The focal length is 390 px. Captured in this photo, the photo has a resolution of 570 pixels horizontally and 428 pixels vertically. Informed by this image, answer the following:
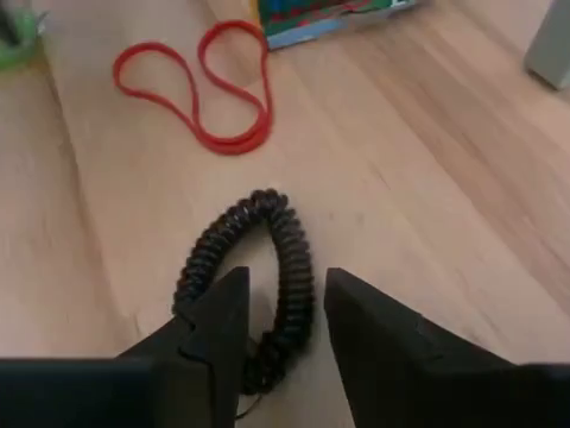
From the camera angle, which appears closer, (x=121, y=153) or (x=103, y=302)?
(x=103, y=302)

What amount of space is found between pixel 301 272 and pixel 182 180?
0.187ft

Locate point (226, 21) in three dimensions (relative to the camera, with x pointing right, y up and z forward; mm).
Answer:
(-26, 85, 168)

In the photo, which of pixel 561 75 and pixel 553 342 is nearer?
pixel 553 342

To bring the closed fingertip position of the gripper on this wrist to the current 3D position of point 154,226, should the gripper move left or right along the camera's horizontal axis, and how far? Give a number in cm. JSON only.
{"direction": "left", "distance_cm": 4.8}

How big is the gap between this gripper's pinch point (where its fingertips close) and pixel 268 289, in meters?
0.010

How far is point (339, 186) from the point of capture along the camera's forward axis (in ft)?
0.421

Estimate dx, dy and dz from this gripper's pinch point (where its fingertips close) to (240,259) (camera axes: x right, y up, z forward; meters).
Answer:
(-0.017, 0.005, 0.011)

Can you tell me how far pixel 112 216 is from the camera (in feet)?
0.435

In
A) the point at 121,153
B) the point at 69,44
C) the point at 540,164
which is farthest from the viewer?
the point at 69,44

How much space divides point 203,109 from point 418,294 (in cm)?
10.2

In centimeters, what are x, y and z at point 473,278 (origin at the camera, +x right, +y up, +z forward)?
(5.2, -1.8, 11.1)

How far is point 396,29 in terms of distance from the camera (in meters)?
0.157

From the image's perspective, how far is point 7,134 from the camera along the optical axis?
156mm

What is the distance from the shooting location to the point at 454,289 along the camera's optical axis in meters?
0.110

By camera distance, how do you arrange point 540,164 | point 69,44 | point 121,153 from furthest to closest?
point 69,44 > point 121,153 > point 540,164

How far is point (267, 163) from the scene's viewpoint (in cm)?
13.5

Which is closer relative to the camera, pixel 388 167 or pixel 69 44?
pixel 388 167

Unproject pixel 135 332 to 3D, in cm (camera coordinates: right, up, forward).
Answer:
(-4.5, -3.6, 11.4)

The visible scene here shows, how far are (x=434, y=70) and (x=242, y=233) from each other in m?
0.093

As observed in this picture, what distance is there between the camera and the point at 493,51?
0.480ft

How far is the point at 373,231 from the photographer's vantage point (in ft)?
0.394

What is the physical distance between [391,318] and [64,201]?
0.123 m

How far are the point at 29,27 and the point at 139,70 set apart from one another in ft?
0.222

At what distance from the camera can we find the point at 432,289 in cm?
11.1

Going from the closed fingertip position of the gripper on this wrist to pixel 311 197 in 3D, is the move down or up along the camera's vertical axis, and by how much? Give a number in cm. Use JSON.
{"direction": "up", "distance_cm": 2.5}
